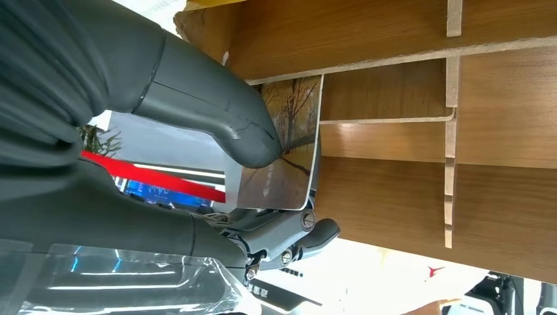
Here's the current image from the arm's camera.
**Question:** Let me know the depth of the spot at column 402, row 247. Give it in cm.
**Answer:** 20.0 cm

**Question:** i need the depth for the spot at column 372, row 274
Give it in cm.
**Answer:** 64.2 cm

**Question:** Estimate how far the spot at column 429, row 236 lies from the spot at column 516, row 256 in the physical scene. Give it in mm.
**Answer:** 47 mm

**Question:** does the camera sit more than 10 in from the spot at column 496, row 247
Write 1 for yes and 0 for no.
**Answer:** 0

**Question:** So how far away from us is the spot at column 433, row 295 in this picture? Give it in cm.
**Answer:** 69.0 cm

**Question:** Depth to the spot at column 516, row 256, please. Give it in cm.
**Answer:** 16.8 cm

